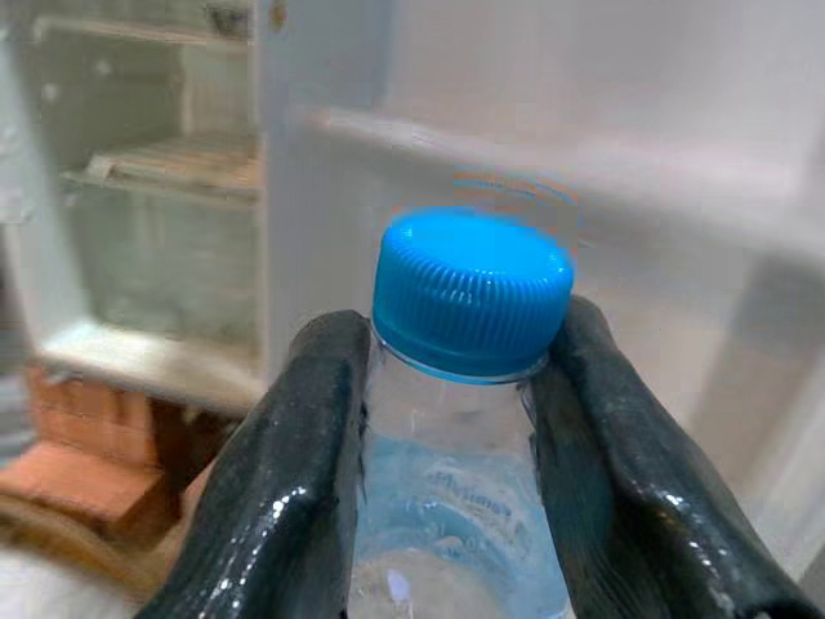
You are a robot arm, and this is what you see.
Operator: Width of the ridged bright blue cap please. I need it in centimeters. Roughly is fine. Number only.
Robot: 3
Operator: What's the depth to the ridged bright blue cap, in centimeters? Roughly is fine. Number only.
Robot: 7
